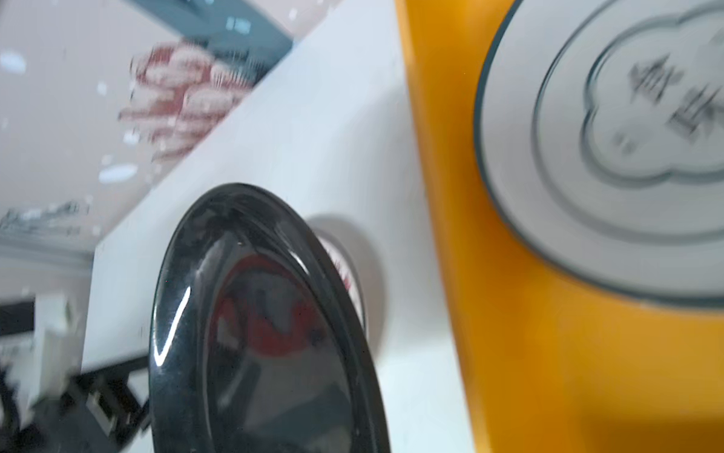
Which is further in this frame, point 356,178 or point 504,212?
point 356,178

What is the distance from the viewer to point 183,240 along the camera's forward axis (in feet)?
0.575

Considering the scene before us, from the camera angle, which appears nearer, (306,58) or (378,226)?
(378,226)

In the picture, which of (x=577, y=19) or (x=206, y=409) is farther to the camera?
(x=577, y=19)

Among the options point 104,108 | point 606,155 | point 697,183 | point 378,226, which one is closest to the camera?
point 697,183

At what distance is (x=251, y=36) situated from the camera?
48.7cm

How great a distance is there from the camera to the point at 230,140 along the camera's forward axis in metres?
0.533

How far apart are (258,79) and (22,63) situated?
25.5 cm

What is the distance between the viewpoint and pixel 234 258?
0.530ft

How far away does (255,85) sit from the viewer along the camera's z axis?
0.541m

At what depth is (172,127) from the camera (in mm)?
592

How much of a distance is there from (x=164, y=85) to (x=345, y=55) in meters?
0.260

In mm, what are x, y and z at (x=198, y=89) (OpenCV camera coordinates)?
(-206, -162, 544)

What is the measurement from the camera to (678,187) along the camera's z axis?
15.9 centimetres

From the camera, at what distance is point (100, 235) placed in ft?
2.609

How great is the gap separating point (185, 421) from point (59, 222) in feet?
2.415

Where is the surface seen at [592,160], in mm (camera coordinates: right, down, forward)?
(107, -28, 183)

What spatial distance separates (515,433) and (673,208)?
0.109 metres

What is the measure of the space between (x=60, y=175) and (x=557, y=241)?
72.7 cm

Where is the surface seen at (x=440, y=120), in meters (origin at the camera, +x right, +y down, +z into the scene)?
(0.045, -0.055, 0.230)

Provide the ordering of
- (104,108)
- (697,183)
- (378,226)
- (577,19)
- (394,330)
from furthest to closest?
(104,108) > (378,226) > (394,330) > (577,19) > (697,183)

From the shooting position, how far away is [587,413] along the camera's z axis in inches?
7.56

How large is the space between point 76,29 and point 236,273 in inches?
17.70
